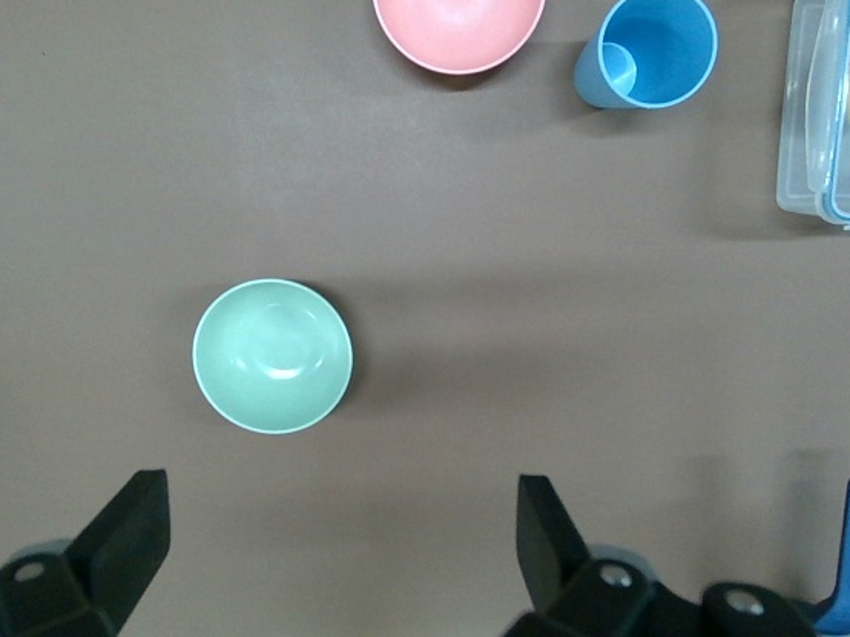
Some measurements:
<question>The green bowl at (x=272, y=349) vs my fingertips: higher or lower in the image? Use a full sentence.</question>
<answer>In the image, the green bowl at (x=272, y=349) appears higher than the fingertips.</answer>
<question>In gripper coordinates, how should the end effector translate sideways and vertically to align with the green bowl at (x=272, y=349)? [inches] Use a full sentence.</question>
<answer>Aligning the claw with the green bowl at (x=272, y=349) in the tool frame takes 3.6 in to the left and 2.2 in down.</answer>
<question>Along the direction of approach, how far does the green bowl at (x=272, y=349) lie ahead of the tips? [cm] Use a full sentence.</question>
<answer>The forward distance from the fingertips along the gripper's axis to the green bowl at (x=272, y=349) is 38.2 cm.</answer>
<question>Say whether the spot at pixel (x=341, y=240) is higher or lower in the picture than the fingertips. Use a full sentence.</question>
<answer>The spot at pixel (x=341, y=240) is higher in the picture.</answer>
